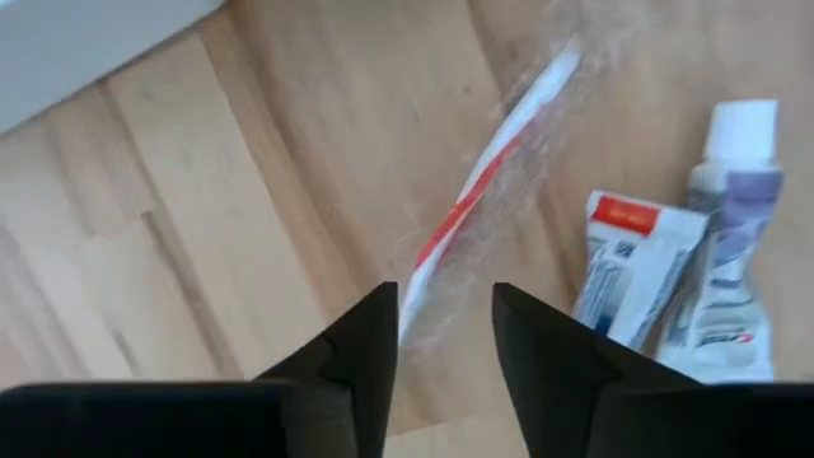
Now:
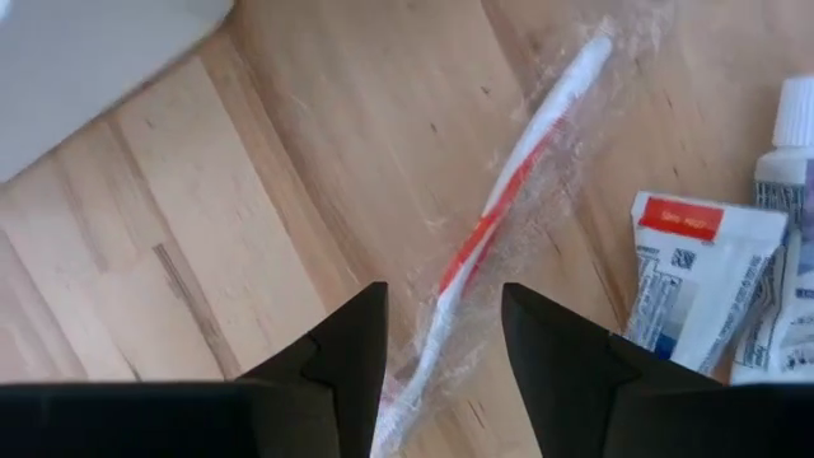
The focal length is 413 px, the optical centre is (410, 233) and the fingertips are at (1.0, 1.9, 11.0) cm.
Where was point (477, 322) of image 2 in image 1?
[446, 297]
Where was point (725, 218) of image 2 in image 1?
[660, 217]
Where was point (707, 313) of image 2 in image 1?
[639, 296]
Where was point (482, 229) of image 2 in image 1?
[456, 215]
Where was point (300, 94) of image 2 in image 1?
[295, 78]
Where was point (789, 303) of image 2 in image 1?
[705, 291]
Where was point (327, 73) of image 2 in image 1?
[322, 62]
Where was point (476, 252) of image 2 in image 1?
[449, 235]
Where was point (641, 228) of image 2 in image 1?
[593, 221]
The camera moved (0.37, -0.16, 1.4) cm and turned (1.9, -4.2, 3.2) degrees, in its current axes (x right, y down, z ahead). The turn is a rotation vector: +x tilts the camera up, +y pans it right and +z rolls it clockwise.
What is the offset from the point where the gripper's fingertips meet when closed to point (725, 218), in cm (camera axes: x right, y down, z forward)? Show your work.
Same point in image 1: (660, 217)
Lens distortion: small
With the camera's turn undone = (660, 217) rotated by (-1.9, 4.2, -3.2) degrees = (702, 215)
Disparity in x = 702 - 725 = -23 px
Pixels from centre = 702 - 410 = 292 px
Depth = (focal length * move right - pixels from centre * move ahead) / disparity = (413 * 0.37 - 292 * 1.4) / (-23) = (152.81 - 408.8) / (-23) = -255.99 / (-23) = 11.1 cm
Right of the camera = (x - centre x) * depth / focal length = (725 - 410) * 11.1 / 413 = 8.5 cm
Down from the camera = (y - centre y) * depth / focal length = (218 - 233) * 11.1 / 413 = -0.4 cm
From the fingertips = (right, down, depth) - fingertips = (8.5, -0.4, 11.1) - (1.0, 1.9, 11.0) = (7.5, -2.3, 0.1) cm
Between the fingers? no
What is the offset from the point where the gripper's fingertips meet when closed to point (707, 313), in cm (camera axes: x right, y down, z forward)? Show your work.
Same point in image 1: (639, 296)
Lens distortion: small, but the shift is too small to rely on once the turn is undone
Depth ≈ 10.6 cm
Right of the camera = (x - centre x) * depth / focal length = (707 - 410) * 10.6 / 413 = 7.6 cm
Down from the camera = (y - centre y) * depth / focal length = (313 - 233) * 10.6 / 413 = 2.1 cm
From the fingertips = (right, down, depth) - fingertips = (7.6, 2.1, 10.6) - (1.0, 1.9, 11.0) = (6.6, 0.2, -0.4) cm
Between the fingers? no
